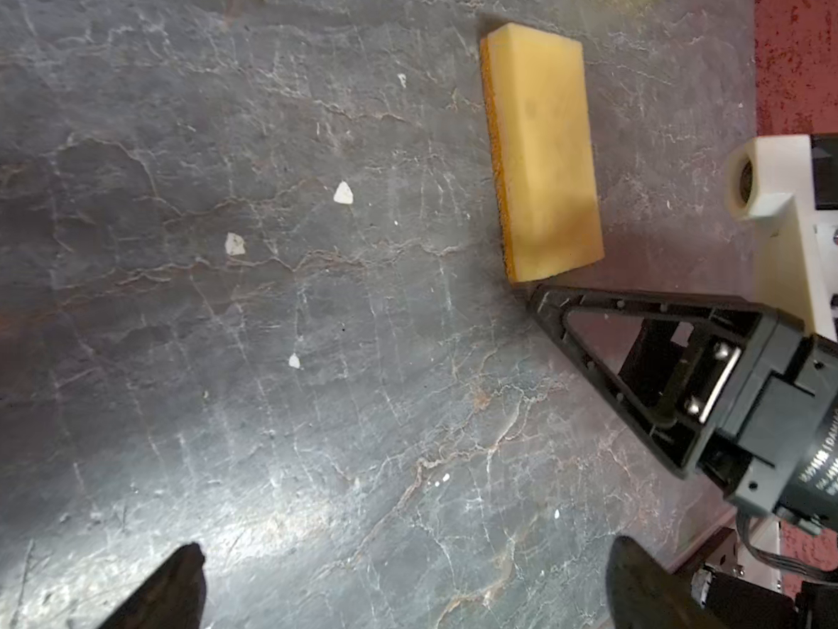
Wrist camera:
### distance from fingertips to the yellow sponge at 532,60?
(1) 22.6 centimeters (2) 46.0 centimeters
(1)

